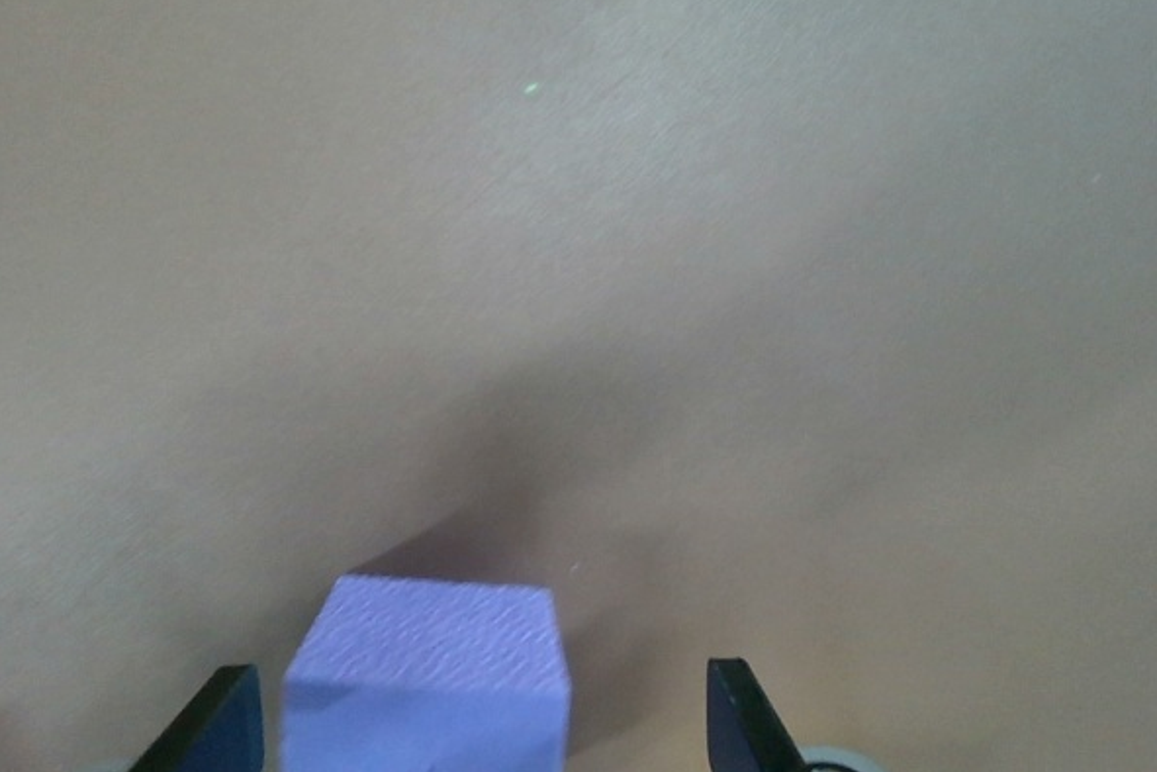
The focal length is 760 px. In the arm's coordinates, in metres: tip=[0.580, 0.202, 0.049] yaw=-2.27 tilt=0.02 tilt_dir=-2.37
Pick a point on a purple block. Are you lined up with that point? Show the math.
Purple block: at (427, 688)
Going straight down, the gripper lands at: (486, 657)
Error right in the image ≈ -0.012 m
Error up in the image ≈ -0.002 m
Image right, in the arm's axes = (cos(yaw), sin(yaw)) = (cos(-2.27), sin(-2.27)) = (-0.644, -0.765)
Image up, in the arm's axes = (-sin(yaw), cos(yaw)) = (0.765, -0.644)
Move = error right × image right + error up × image up = -0.012 × (-0.644, -0.765) + (-0.002) × (0.765, -0.644) = (0.006, 0.010) m
Goal = tip + move = (0.580, 0.202) + (0.006, 0.010) = (0.586, 0.212) m
Length of the move = √(0.006² + 0.010²) = 0.012 m
Lined up (within 0.02 m)? 0.012 < 0.02, so yes
